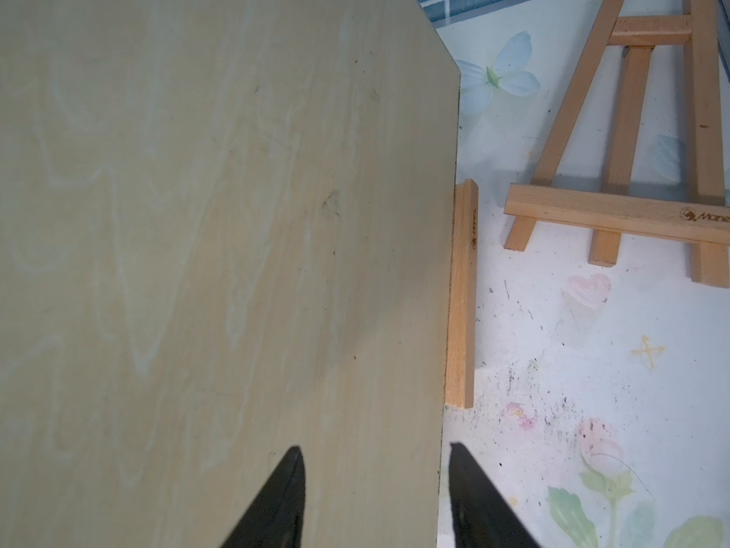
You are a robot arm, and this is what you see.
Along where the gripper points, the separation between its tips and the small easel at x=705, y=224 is 181mm.
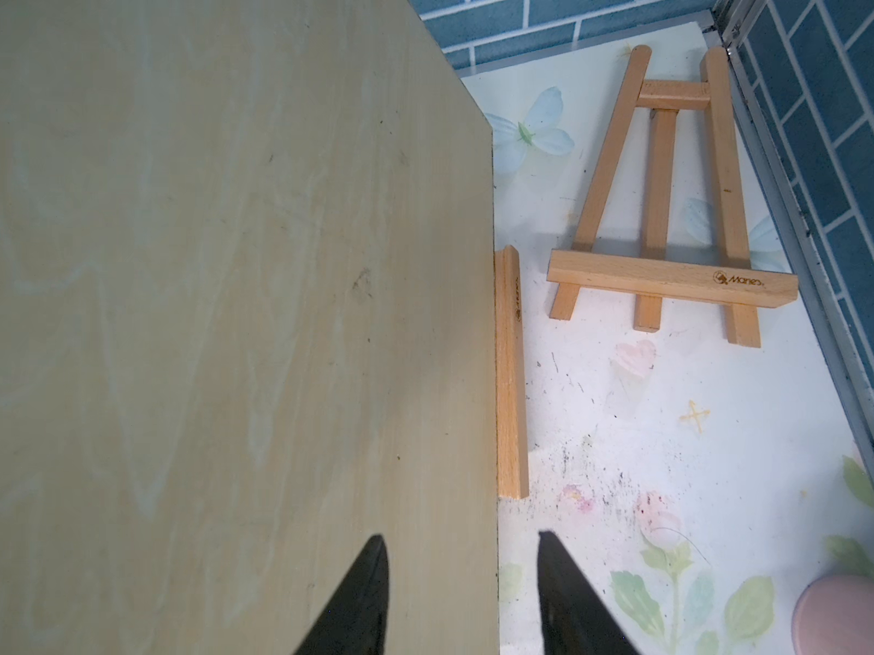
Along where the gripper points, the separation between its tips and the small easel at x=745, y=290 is 225mm.
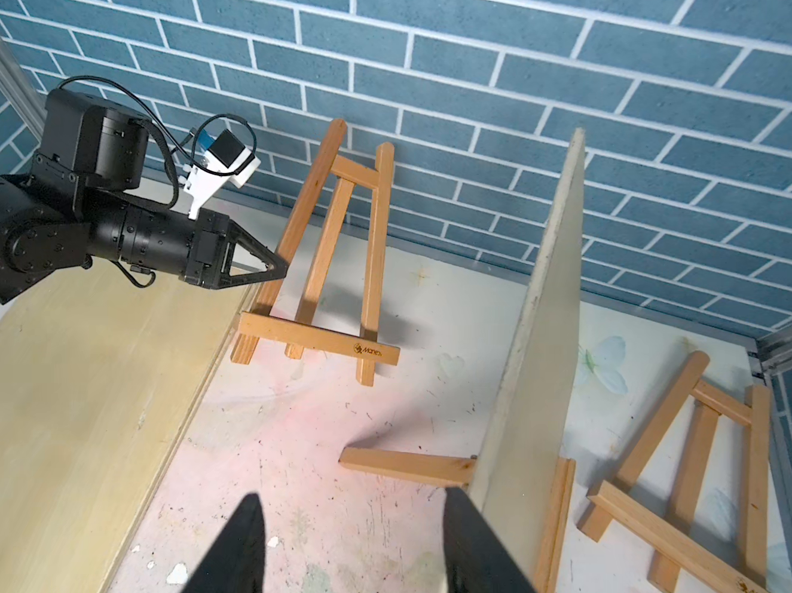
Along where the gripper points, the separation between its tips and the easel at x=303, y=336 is 274mm.
